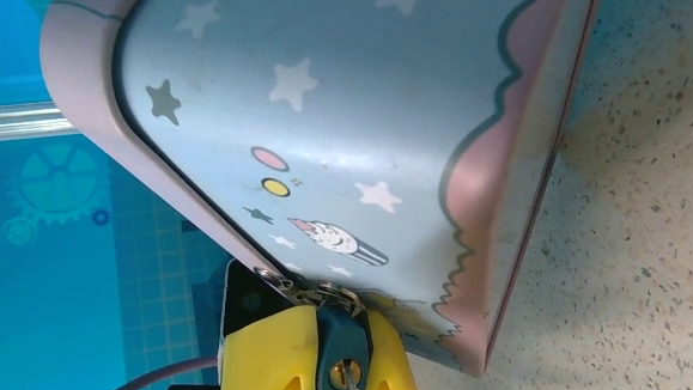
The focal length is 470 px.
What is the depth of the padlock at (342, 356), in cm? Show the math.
Physical size ≈ 1.3 cm
Edge pixels: (319, 356), (370, 357)
Apparent size = √((370 - 319)² + (357 - 356)²) = 51 px
Distance = focal length · physical size / apparent size = 470 · 1.3 / 51 = 12.0 cm
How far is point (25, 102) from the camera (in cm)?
72.8
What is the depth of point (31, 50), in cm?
63.3
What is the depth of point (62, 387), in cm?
68.3
